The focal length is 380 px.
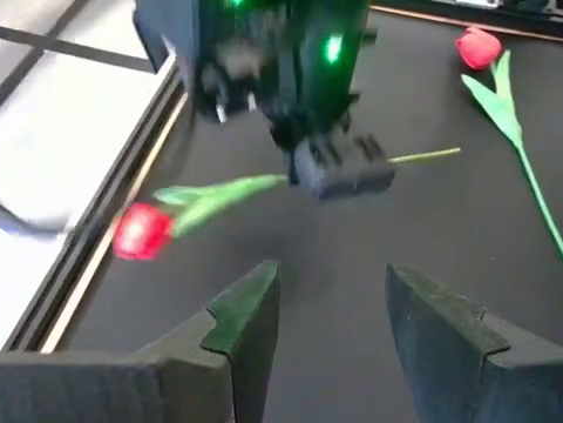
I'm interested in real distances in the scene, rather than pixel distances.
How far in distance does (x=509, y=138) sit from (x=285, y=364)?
1.052 ft

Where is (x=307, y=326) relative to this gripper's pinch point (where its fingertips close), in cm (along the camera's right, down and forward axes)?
(0.7, 7.8, 21.5)

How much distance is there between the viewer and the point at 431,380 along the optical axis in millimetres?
75

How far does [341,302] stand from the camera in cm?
32.9

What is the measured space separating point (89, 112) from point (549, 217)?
1707mm

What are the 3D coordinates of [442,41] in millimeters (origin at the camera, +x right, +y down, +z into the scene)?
(196, -207, 451)

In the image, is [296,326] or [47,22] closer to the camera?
[296,326]

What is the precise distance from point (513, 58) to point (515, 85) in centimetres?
4.2

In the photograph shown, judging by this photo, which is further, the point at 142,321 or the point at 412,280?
the point at 142,321

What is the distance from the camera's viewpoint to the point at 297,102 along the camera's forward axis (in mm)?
238

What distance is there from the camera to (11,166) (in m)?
1.53

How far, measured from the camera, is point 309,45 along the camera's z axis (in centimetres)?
21.1

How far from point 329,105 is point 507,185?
0.23 metres

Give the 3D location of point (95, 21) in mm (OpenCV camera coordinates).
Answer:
(-896, -916, 1879)

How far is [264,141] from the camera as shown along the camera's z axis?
0.41 metres

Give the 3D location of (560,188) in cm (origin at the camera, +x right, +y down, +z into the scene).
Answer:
(27.5, -2.3, 35.8)

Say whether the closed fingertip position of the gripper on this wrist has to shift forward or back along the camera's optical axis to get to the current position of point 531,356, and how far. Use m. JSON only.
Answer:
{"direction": "back", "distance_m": 0.054}

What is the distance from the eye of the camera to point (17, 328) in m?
0.33

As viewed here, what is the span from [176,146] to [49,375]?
40.0cm

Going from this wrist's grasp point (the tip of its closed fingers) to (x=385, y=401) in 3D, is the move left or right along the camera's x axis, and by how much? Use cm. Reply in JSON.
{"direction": "right", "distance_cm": 6.6}

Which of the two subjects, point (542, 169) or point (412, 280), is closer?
point (412, 280)

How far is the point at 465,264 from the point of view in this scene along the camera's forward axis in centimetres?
33.4

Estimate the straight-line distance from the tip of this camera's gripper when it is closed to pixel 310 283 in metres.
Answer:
0.23

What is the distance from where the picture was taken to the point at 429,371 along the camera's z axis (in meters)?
0.08

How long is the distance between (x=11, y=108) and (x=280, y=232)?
179.3 centimetres

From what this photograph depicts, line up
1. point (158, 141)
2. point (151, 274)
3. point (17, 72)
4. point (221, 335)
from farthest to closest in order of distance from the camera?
point (17, 72) > point (158, 141) > point (151, 274) > point (221, 335)

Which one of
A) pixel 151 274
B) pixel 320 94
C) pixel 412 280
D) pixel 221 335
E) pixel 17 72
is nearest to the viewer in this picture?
pixel 221 335
